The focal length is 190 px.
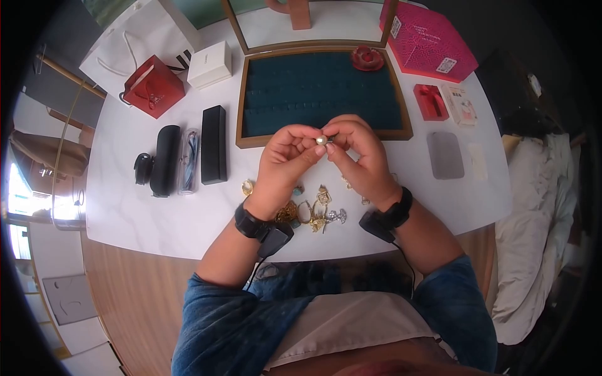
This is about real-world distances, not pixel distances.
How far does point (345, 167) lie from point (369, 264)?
29.5cm

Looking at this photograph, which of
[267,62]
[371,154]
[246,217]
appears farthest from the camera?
[267,62]

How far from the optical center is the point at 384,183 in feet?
0.85

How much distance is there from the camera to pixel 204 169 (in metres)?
0.36

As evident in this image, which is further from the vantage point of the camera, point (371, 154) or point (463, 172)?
point (463, 172)

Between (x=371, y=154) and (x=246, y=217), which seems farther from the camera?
(x=246, y=217)

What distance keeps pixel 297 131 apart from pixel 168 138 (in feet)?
1.10

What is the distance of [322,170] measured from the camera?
14.40 inches

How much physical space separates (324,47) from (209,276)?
1.790 ft

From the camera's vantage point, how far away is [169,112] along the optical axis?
0.43 metres

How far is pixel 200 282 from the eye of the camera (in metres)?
0.28

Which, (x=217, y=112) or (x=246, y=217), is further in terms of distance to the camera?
(x=217, y=112)

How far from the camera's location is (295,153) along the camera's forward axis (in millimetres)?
296

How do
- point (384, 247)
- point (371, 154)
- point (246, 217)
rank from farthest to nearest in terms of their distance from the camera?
point (384, 247) > point (246, 217) > point (371, 154)

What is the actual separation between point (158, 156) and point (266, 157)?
12.23 inches

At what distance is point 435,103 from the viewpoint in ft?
1.08

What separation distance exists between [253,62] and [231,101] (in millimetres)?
112

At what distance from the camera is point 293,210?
35.0cm

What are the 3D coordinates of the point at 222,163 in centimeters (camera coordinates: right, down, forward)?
(-16.2, -5.0, 37.8)

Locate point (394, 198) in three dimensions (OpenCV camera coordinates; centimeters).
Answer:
(14.5, 1.6, 27.0)

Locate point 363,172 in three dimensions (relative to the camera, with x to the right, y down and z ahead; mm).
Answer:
(86, -20, 251)

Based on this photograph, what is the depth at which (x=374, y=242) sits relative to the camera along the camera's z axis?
34.2cm

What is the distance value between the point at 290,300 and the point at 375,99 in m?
0.42
